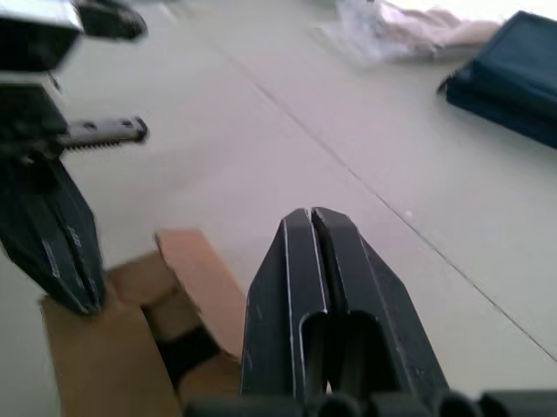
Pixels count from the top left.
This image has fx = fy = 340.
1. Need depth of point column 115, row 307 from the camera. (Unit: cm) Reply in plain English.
Roughly 13.0 centimetres from the viewpoint.
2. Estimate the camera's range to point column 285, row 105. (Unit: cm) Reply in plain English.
Its depth is about 35.0 centimetres.
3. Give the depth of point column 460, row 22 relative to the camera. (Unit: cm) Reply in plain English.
It's 44.7 centimetres away.
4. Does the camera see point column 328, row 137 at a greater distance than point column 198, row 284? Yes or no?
yes
